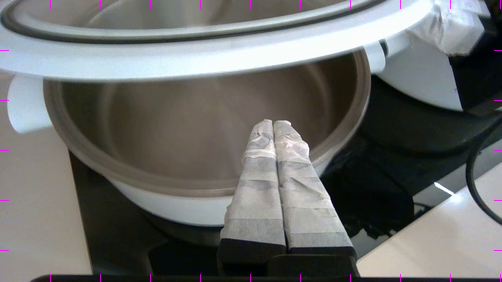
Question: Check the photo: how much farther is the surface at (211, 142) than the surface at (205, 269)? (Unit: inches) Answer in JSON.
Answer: {"result_in": 2.0}

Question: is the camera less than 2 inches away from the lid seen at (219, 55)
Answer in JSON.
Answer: {"result": false}

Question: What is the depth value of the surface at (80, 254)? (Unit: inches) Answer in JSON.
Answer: {"result_in": 10.1}

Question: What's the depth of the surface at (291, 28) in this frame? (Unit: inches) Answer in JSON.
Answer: {"result_in": 4.9}

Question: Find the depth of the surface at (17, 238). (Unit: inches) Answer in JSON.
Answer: {"result_in": 10.2}

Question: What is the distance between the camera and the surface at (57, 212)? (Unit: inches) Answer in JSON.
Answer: {"result_in": 10.9}

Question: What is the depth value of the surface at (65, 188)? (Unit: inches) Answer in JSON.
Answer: {"result_in": 11.5}

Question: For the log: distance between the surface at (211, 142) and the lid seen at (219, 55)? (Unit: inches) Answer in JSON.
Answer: {"result_in": 8.0}

